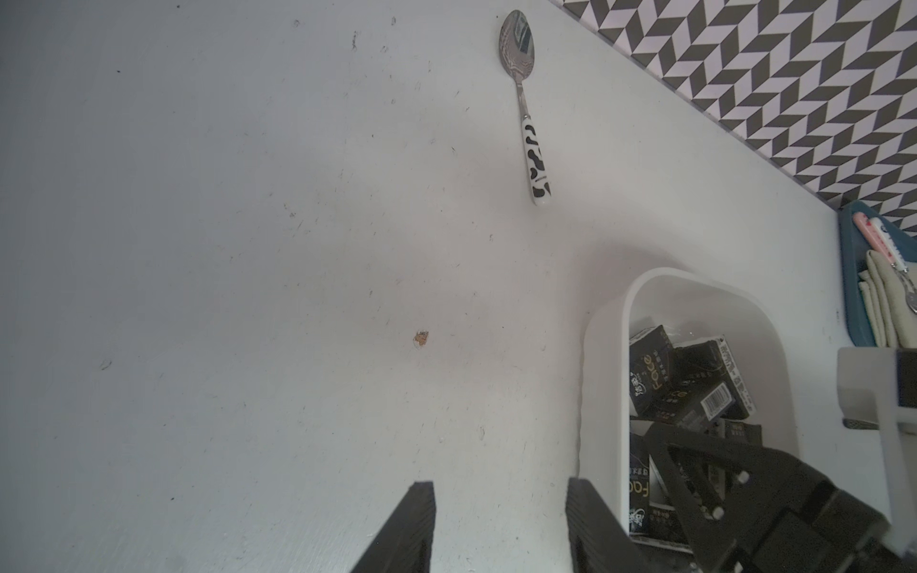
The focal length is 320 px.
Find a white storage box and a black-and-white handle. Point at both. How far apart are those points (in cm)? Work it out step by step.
White storage box: pixel (698, 307), depth ≈ 28.5 cm
Black-and-white handle: pixel (539, 185), depth ≈ 28.9 cm
Offset across the image ≈ 17.3 cm
Depth offset = 28.9 - 28.5 = 0.4 cm
Total distance = √(offset across the image² + depth offset²) = √(17.3² + 0.4²) = 17.3 cm
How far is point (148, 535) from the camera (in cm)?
16.6
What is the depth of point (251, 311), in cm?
20.3
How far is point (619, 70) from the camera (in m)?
0.384
